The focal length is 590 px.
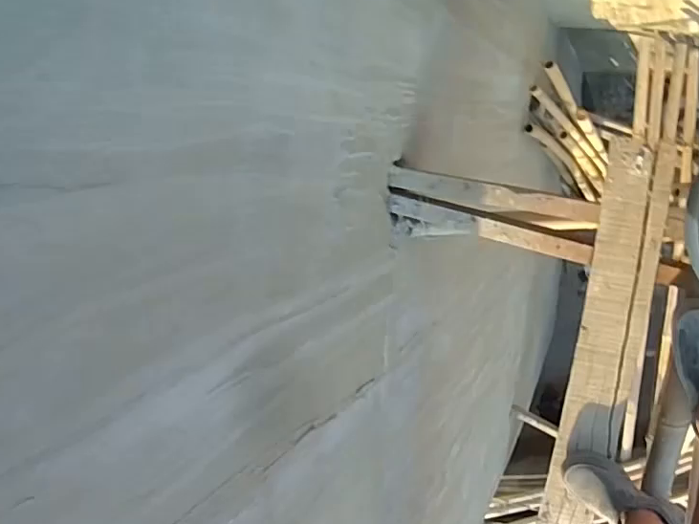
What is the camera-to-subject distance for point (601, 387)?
955 millimetres

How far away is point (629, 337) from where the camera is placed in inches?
36.45

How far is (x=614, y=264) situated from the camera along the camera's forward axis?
911mm

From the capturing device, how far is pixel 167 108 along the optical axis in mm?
546

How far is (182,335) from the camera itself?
62.9cm

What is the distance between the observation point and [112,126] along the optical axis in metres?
0.484

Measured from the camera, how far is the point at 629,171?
88.1 cm

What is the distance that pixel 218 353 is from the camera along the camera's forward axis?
2.282 feet

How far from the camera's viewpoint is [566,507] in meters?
1.024
